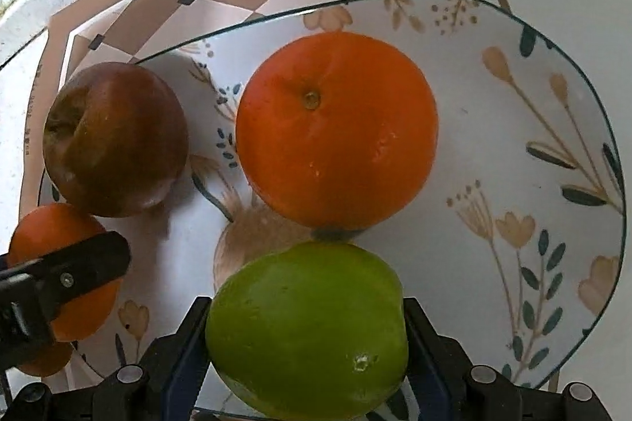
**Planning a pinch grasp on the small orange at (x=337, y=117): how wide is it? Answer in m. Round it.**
0.06

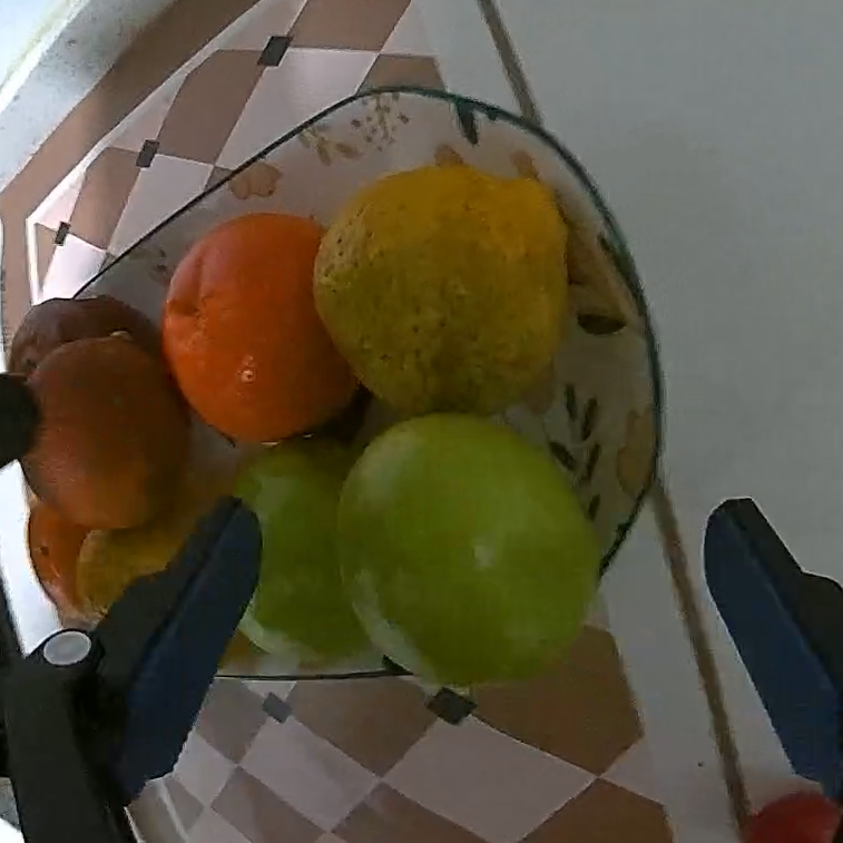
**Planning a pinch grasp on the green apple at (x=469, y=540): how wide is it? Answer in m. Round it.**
0.05

